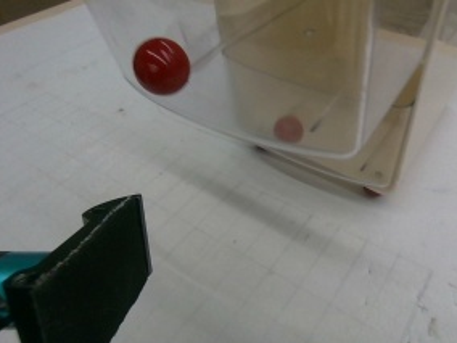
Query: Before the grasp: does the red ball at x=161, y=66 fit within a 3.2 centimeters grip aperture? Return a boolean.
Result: true
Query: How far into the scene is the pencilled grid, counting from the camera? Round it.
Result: 19 centimeters
